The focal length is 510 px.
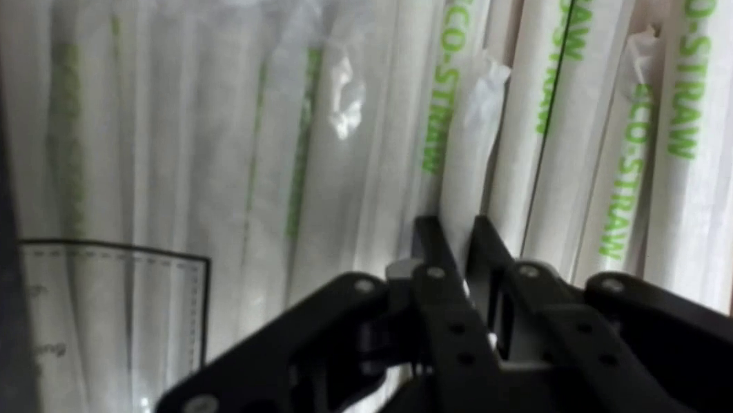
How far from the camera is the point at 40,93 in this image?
4.86 inches

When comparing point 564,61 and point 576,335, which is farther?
point 564,61

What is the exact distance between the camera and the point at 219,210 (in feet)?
0.469

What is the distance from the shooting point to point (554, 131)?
0.505ft

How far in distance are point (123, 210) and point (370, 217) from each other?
7.0cm

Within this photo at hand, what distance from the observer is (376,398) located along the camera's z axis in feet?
0.532

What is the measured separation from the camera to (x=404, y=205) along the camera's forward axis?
0.155m

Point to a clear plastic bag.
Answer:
[344, 100]

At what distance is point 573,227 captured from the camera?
162mm

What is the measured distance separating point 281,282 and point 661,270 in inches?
4.51

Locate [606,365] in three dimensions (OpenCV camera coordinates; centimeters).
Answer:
(4.1, 2.7, 8.9)

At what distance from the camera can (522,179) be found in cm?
15.7

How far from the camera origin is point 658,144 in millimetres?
146

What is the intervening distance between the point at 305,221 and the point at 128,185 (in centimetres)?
5.0

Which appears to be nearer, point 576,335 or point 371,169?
point 576,335

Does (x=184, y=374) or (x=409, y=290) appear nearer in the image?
(x=409, y=290)

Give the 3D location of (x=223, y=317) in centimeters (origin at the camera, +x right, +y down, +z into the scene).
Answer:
(-4.3, 3.3, 15.2)

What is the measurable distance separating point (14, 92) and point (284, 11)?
0.069 meters
